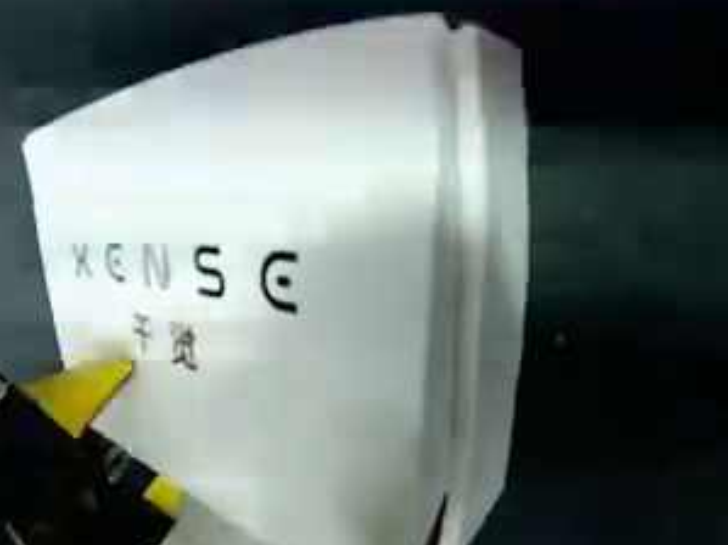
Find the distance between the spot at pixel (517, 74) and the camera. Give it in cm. 12.1
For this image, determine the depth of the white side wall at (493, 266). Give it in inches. 4.5
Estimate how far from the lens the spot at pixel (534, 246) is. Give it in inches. 5.5
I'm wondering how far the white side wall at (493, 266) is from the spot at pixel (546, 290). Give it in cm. 3.5
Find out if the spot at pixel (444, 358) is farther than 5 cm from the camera Yes
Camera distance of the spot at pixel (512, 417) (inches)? 6.2
